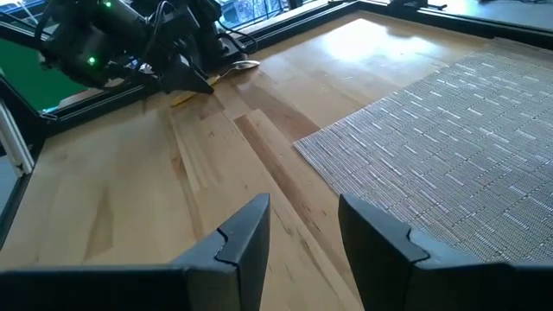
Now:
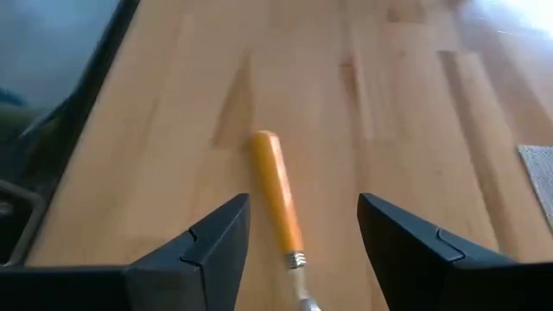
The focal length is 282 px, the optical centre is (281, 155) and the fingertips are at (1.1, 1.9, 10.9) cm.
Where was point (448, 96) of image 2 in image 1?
[245, 140]
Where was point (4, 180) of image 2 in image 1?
out of view
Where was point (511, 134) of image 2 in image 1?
[287, 139]
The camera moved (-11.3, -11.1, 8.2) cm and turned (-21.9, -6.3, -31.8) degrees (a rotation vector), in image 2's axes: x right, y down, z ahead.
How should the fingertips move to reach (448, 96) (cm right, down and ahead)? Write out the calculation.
Match in image 1: (245, 140)
Lens distortion: small
Corrected for the turn = (245, 140) rotated by (21.9, 6.3, 31.8) degrees = (319, 20)
Disparity in x = 319 - 448 = -129 px
Pixels from centre = 319 - 281 = 38 px
Depth = (focal length × move right - pixels from centre × move ahead) / disparity = (282 × (-11.3) - 38 × 8.2) / (-129) = (-3186.6 - 311.6) / (-129) = -3498.2 / (-129) = 27.1 cm
Right of the camera ≈ 16.2 cm
Down from the camera ≈ -5.8 cm
From the fingertips = (right, down, depth) - fingertips = (16.2, -5.8, 27.1) - (1.1, 1.9, 10.9) = (15.1, -7.7, 16.2) cm
Is that point where the fingertips would close? no
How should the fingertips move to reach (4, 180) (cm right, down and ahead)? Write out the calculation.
Match in image 1: out of view, so can't triangulate
Depth by eye ≈ 19.8 cm
Right of the camera ≈ -19.7 cm
Down from the camera ≈ 1.8 cm
From the fingertips = (right, down, depth) - fingertips = (-19.7, 1.8, 19.8) - (1.1, 1.9, 10.9) = (-20.8, -0.1, 8.9) cm
Is that point where the fingertips would close? no
